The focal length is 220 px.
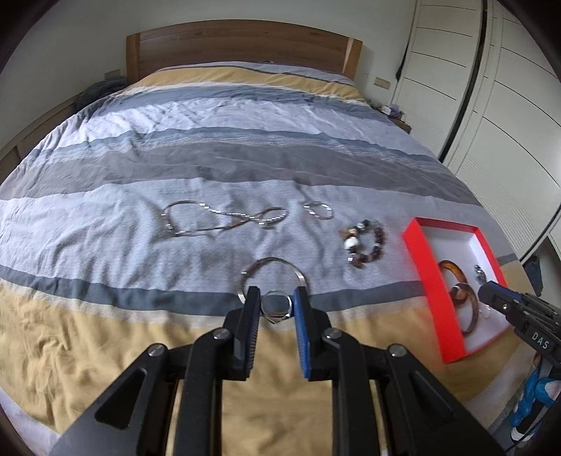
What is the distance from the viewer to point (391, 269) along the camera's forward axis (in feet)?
0.798

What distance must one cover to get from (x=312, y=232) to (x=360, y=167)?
23.4 centimetres

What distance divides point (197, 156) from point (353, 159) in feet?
1.072

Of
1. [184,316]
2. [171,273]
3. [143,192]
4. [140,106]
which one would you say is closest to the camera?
[184,316]

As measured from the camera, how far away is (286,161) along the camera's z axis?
38.4 cm

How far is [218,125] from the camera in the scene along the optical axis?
0.492 meters

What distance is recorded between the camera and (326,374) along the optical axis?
0.204 feet

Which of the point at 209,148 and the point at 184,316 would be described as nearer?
the point at 184,316

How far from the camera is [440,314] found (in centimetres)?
19.1

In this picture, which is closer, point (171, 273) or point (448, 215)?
point (171, 273)

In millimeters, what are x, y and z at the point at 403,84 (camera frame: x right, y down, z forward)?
(1151, -1398, 1356)

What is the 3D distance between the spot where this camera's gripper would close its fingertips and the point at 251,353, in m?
0.061

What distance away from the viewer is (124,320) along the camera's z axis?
15.6 cm

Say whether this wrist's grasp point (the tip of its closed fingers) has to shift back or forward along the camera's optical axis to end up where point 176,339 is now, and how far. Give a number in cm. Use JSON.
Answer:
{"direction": "forward", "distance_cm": 2.8}

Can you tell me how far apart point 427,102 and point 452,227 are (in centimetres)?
161.5

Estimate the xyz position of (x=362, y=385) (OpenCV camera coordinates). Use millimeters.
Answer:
(24, 43, 48)

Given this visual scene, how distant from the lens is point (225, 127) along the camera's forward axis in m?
0.481

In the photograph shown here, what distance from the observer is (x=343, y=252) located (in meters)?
0.256

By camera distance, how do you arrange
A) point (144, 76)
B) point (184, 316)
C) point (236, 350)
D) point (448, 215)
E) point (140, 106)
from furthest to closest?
point (144, 76) → point (140, 106) → point (448, 215) → point (184, 316) → point (236, 350)

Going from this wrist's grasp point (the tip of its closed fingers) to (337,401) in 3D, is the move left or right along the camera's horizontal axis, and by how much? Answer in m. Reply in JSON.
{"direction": "right", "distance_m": 0.017}

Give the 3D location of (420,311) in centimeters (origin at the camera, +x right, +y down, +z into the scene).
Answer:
(17.3, 9.1, 20.8)

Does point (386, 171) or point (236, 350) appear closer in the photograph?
point (236, 350)

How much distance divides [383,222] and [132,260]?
0.340 metres

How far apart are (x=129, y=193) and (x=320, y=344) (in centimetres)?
32.7

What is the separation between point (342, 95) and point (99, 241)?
1383 mm

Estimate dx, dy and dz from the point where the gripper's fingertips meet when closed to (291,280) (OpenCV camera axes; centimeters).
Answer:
(1.5, 1.2, 9.3)

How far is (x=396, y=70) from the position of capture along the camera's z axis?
132.0 cm
